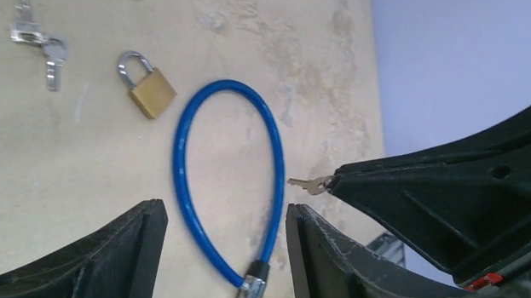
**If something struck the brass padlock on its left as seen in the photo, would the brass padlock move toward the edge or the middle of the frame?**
the middle

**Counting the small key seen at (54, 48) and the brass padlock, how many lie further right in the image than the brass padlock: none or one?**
none

